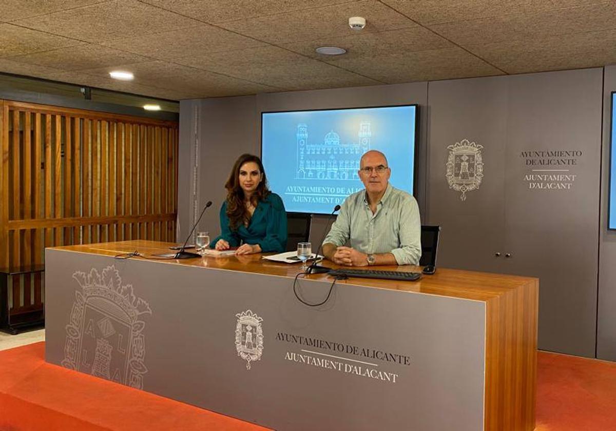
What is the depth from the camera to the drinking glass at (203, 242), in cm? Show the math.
Opposite edges: (202, 231), (202, 253)
True span across the line of sight: about 12.7 cm
Span in the image = 253 - 231 = 22 px
Focal length: about 590 px
Depth = focal length * true span / span in the image = 590 * 12.7 / 22 = 340.6 cm
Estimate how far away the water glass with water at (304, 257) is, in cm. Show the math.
Opposite edges: (304, 242), (304, 269)
True span across the line of sight: about 14.4 cm
Span in the image = 269 - 242 = 27 px
Depth = focal length * true span / span in the image = 590 * 14.4 / 27 = 314.7 cm
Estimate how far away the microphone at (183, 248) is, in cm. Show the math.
Opposite edges: (212, 202), (177, 259)
True span across the line of sight: about 39.3 cm
Span in the image = sqrt((212 - 177)^2 + (259 - 202)^2) = 67 px
Depth = focal length * true span / span in the image = 590 * 39.3 / 67 = 346.1 cm
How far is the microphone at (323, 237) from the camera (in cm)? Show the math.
Opposite edges: (337, 204), (308, 273)
True span across the line of sight: about 37.1 cm
Span in the image = sqrt((337 - 308)^2 + (273 - 204)^2) = 75 px
Depth = focal length * true span / span in the image = 590 * 37.1 / 75 = 291.9 cm
